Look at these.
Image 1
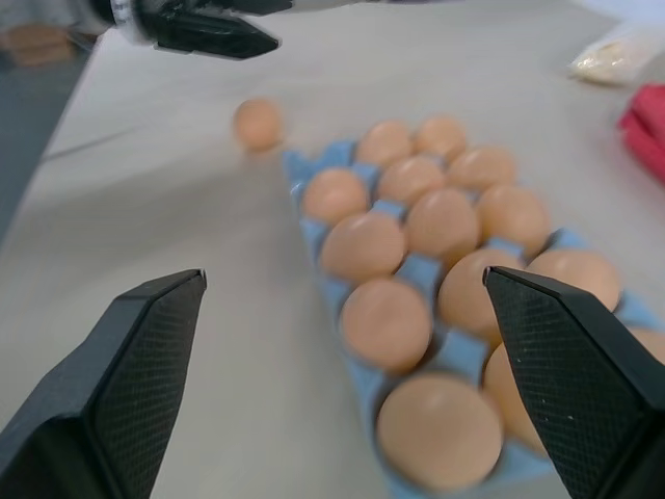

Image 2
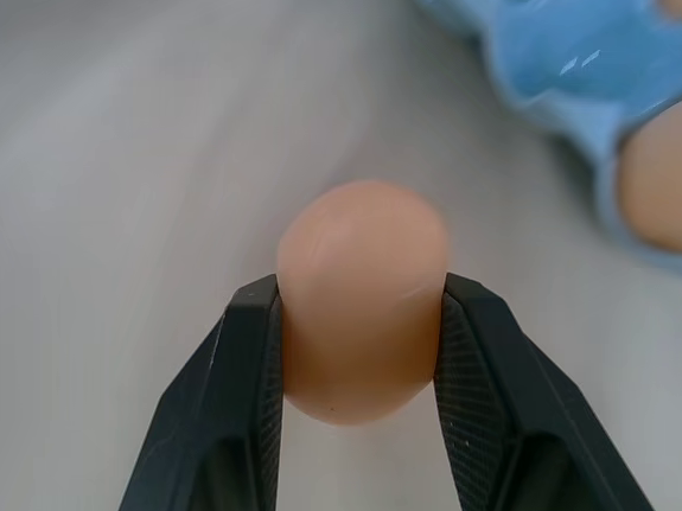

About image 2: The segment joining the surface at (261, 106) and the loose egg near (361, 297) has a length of 106 mm.
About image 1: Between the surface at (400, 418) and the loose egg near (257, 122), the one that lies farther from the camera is the loose egg near (257, 122).
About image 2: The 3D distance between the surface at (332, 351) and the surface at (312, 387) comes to 8 mm.
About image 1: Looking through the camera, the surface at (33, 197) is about 324 mm away.
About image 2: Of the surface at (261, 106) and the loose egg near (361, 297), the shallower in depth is the loose egg near (361, 297).
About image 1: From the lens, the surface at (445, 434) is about 149 mm away.
